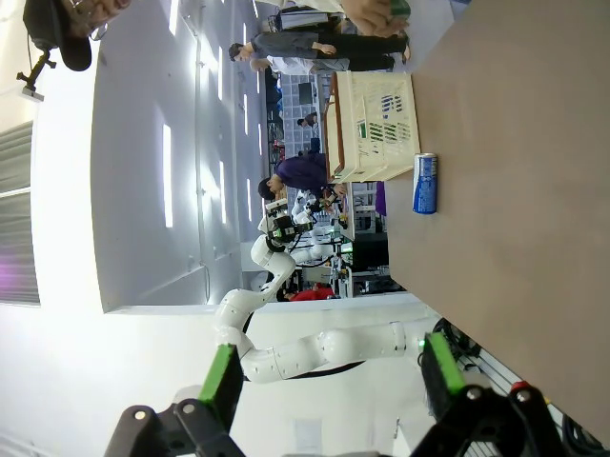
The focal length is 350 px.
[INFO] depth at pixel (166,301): 2986 mm
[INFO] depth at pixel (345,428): 2004 mm
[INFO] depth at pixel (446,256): 709 mm
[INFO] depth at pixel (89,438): 1945 mm
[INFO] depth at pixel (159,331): 1935 mm
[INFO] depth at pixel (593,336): 271 mm
